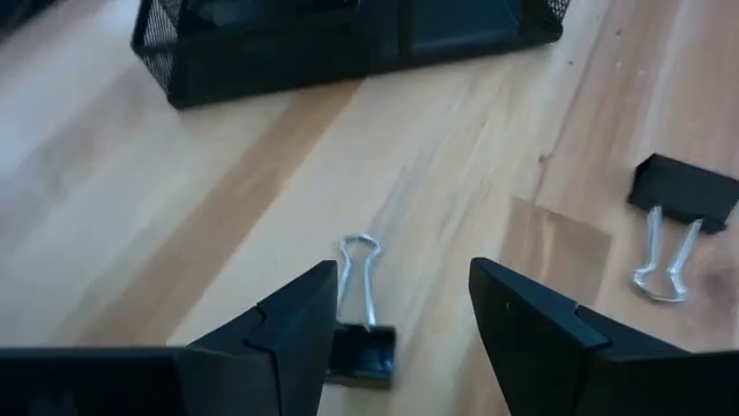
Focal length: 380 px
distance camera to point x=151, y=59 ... 0.178 meters
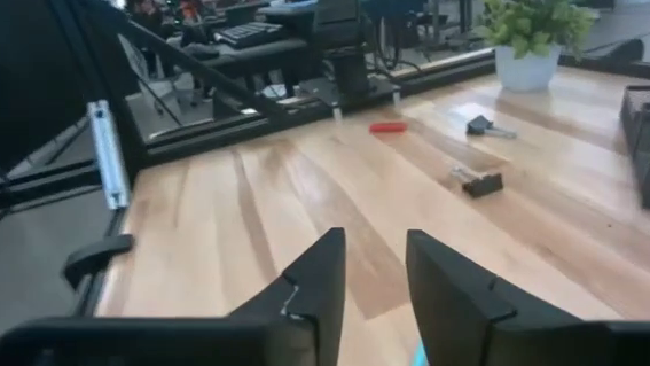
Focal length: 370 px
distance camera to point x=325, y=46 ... 0.570 meters
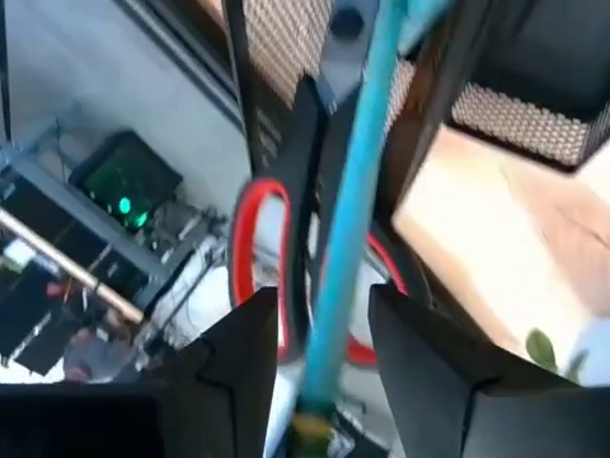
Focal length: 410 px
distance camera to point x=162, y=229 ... 2.878 meters
